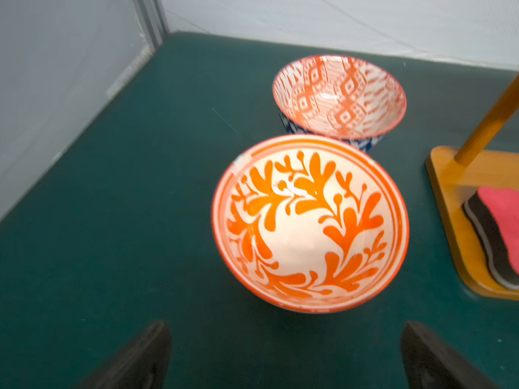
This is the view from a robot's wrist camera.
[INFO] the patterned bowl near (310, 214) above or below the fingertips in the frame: above
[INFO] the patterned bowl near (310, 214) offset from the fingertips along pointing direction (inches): 4.0
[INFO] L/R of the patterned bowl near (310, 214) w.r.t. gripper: right
